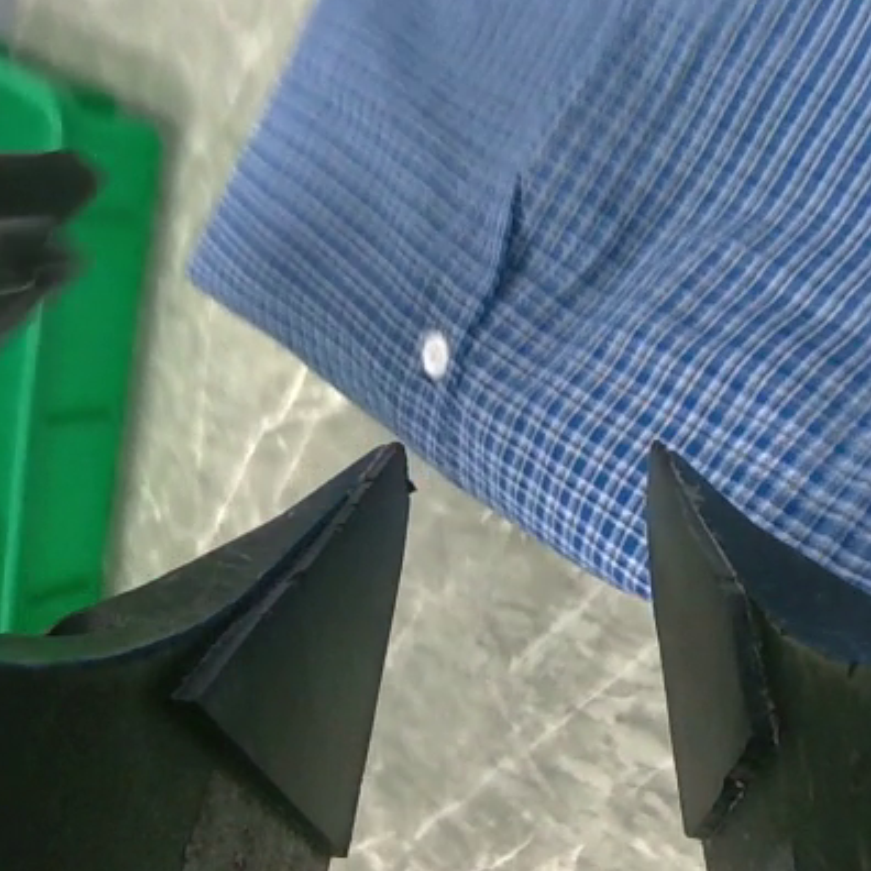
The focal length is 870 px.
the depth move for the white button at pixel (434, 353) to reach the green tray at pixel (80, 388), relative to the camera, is farther
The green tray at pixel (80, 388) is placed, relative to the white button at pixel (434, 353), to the left in this shot.
